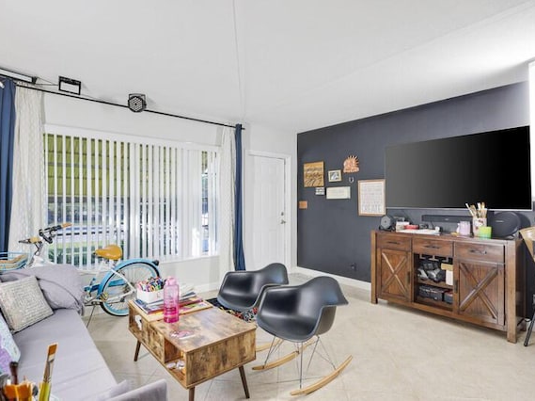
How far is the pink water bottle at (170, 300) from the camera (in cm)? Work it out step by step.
Opposite edges: (171, 277), (171, 323)
True size ≈ 30.7 cm
Apparent size = 323 - 277 = 46 px
Focal length ≈ 300 px
Depth = focal length * true size / apparent size = 300 * 30.7 / 46 = 200.2 cm
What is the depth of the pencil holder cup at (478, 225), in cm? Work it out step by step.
Opposite edges: (478, 217), (478, 237)
True size ≈ 19.5 cm
Apparent size = 237 - 217 = 20 px
Depth = focal length * true size / apparent size = 300 * 19.5 / 20 = 292.5 cm
